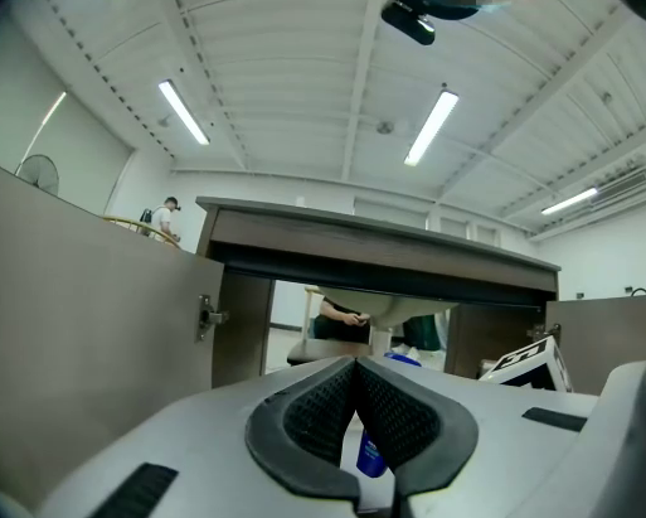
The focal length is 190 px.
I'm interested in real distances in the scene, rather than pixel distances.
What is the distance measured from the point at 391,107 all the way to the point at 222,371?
2635 millimetres

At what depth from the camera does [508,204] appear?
2.716 metres

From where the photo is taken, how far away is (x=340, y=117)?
2103 mm

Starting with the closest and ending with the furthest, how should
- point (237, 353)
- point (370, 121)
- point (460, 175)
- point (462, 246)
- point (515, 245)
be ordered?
1. point (462, 246)
2. point (237, 353)
3. point (370, 121)
4. point (460, 175)
5. point (515, 245)

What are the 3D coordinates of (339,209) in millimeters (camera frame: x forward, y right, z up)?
(3279, 279, 868)

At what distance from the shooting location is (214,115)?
6.766ft

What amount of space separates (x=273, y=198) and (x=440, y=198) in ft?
9.927

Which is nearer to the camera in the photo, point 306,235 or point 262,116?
point 306,235

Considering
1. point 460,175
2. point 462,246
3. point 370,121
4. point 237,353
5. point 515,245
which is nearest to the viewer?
point 462,246

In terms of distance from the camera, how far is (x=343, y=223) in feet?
0.834

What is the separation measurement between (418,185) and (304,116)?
227.5cm

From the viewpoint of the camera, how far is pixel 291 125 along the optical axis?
2.352 metres

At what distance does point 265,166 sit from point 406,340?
3773 millimetres

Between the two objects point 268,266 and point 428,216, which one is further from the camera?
point 428,216

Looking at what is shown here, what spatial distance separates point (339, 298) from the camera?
0.410 m

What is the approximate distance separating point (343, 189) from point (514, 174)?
2973mm

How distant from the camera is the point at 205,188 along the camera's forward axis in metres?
3.373

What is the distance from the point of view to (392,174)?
9.791 ft

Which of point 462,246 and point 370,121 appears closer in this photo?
point 462,246

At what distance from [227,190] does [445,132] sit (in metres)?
3.666

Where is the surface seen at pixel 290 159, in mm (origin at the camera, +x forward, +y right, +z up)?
(3106, -595, 1723)

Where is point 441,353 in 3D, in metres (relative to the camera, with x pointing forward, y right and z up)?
(1.945, 1.454, -1.196)

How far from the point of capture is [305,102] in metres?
1.954
